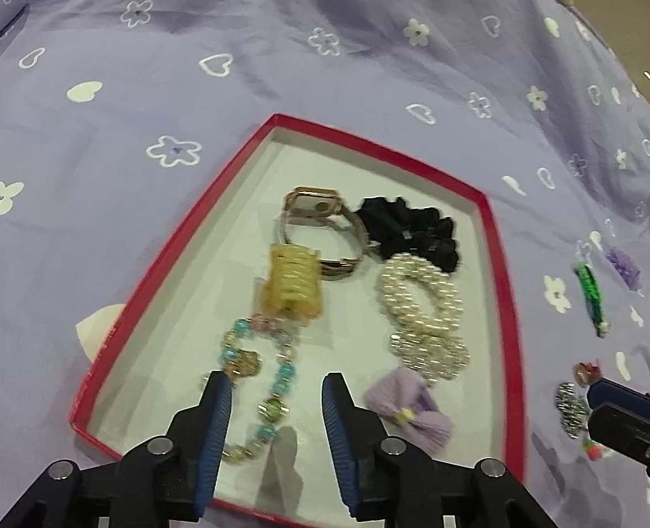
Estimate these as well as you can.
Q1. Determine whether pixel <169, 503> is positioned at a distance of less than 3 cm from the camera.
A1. No

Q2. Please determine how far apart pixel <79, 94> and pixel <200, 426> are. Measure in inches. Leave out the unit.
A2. 13.0

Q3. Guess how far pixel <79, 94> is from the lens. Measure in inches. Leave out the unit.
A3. 9.3

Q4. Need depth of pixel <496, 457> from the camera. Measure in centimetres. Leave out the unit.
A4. 15.5

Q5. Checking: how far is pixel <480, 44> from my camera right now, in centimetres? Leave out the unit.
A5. 40.9

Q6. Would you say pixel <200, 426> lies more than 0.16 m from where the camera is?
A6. No

